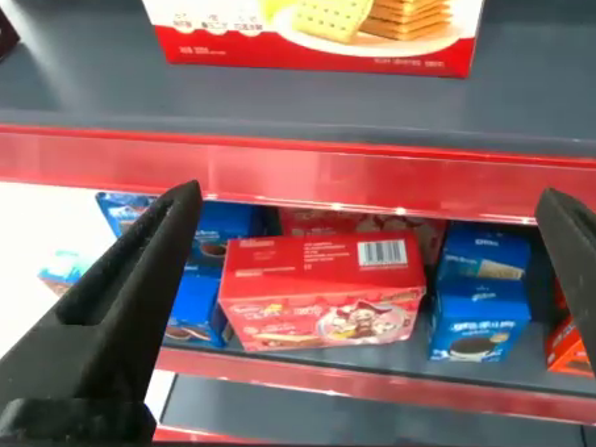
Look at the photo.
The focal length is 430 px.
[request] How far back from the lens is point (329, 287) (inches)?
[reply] 19
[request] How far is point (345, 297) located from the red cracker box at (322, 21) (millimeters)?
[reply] 309
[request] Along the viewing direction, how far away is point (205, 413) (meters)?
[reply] 0.89
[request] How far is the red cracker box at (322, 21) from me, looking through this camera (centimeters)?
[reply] 25
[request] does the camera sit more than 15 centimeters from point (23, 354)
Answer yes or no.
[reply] no
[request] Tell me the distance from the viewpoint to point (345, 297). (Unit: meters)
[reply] 0.48
